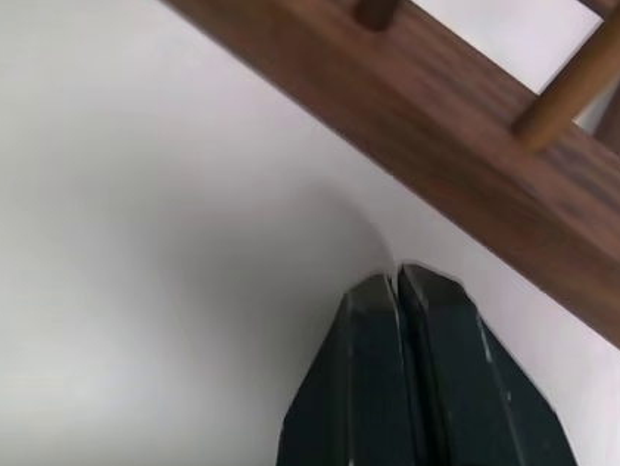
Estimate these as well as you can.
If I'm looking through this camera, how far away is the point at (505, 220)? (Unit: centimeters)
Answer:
That's 10.6 cm.
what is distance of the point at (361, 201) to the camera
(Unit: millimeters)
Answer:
111 mm or so.
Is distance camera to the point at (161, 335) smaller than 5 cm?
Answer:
no
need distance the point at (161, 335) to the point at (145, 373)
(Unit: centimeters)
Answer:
It comes to 0.6 cm.
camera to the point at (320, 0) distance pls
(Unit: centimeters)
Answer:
Maybe 10.5 cm.
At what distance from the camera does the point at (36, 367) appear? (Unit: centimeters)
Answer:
8.6 cm from the camera.
